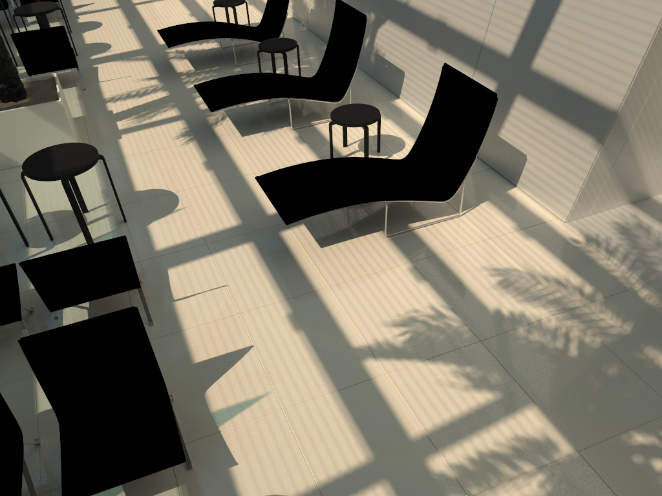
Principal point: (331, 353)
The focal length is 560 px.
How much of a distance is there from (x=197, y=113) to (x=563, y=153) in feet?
15.9

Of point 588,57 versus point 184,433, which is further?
point 588,57

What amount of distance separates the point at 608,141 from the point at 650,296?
1.44m

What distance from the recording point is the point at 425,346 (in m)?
4.39

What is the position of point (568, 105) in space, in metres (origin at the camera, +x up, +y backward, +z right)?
(2.30, -5.23, 2.21)

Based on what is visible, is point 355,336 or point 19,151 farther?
point 19,151

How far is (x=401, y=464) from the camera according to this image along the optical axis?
3654 millimetres

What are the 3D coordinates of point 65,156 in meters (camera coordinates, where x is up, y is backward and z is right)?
(1.83, -5.25, -2.47)

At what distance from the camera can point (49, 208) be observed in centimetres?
611

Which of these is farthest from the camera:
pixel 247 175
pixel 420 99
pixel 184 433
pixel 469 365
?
pixel 420 99

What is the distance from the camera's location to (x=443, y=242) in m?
5.35

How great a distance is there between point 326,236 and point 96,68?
20.5 feet

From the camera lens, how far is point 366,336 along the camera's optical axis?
14.8ft

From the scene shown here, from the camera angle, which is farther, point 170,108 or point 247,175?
point 170,108

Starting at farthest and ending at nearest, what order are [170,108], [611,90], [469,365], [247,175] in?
[170,108]
[247,175]
[611,90]
[469,365]

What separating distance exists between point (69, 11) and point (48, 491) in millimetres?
11757

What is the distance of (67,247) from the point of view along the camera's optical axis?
18.3 feet

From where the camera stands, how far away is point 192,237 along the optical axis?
5589mm

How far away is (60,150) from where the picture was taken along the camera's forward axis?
534 centimetres

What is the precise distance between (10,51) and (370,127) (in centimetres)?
642

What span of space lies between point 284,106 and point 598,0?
4.14 m

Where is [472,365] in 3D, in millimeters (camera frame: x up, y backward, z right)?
(-93, -4231, 1060)

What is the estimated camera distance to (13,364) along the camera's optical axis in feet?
14.6
